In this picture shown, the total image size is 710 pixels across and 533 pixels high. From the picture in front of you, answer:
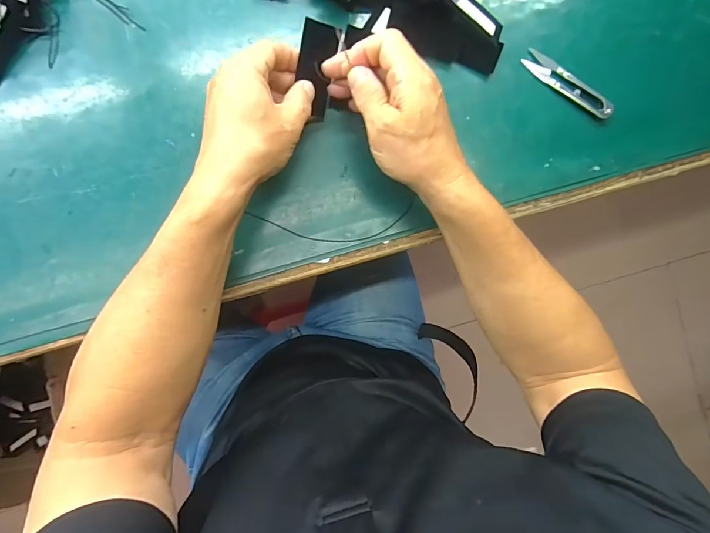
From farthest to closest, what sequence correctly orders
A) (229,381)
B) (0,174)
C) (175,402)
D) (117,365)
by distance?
(229,381) → (0,174) → (175,402) → (117,365)

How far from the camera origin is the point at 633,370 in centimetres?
137.8

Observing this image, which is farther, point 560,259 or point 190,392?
point 560,259

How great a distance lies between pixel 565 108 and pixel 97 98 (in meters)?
0.444

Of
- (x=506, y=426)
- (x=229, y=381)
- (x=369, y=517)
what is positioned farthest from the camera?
(x=229, y=381)

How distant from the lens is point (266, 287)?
1.219 ft

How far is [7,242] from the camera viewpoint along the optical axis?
34.4cm

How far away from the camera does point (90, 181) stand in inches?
13.93

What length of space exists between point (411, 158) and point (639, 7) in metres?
0.328

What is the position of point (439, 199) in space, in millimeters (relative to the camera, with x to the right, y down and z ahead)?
(67, -53, 310)

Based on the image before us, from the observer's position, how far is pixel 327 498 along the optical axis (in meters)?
0.242

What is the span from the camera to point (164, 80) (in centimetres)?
35.8

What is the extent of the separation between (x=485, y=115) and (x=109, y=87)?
0.352 m

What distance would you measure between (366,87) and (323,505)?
0.956 feet

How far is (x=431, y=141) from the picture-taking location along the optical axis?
29.3 centimetres

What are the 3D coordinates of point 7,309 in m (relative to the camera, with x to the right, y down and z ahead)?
(-0.296, 0.037, 0.340)

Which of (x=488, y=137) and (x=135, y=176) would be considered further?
(x=488, y=137)

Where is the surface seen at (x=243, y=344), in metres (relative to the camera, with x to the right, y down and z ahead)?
(-0.164, 0.116, 0.585)

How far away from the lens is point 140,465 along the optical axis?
275 millimetres

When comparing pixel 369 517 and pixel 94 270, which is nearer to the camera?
pixel 369 517

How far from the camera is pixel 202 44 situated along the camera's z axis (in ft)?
1.198

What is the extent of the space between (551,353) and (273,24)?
0.391m

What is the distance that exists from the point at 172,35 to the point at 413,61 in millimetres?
229
